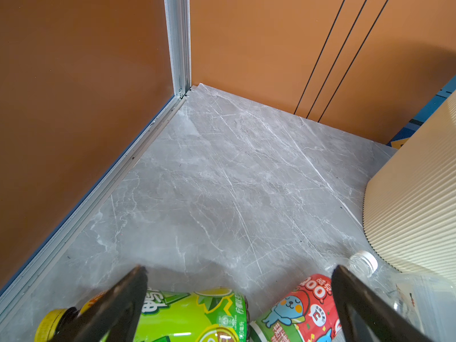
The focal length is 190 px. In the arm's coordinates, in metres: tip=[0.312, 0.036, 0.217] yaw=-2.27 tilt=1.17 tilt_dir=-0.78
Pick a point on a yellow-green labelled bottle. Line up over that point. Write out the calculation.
Yellow-green labelled bottle: at (186, 316)
Going straight down, the gripper lands at: (214, 311)
Gap right in the picture: about -0.028 m
Gap up in the picture: about -0.004 m
Picture right, in the arm's axes = (cos(yaw), sin(yaw)) = (cos(-2.27), sin(-2.27)) = (-0.644, -0.765)
Picture up, in the arm's axes = (-sin(yaw), cos(yaw)) = (0.765, -0.644)
Move = gap right * picture right + gap up * picture up = -0.028 * (-0.644, -0.765) + (-0.004) * (0.765, -0.644) = (0.015, 0.024) m
Goal = tip + move = (0.312, 0.036) + (0.015, 0.024) = (0.327, 0.060) m
Distance to move = sqrt(0.015^2 + 0.024^2) = 0.028 m
Lined up to begin with (within 0.02 m)? 0.028 >= 0.02, so no
